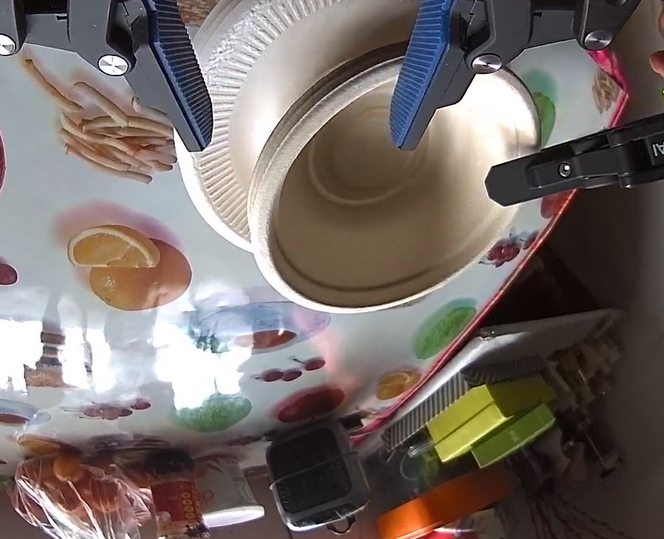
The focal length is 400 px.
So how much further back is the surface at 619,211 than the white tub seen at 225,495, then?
47.2cm

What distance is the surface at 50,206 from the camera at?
16.5cm

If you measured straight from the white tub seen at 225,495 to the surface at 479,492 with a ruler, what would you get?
50.1cm

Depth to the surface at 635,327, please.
87.2cm

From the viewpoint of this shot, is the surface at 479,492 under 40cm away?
no

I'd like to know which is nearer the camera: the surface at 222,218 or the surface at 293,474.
the surface at 222,218

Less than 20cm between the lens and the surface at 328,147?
yes

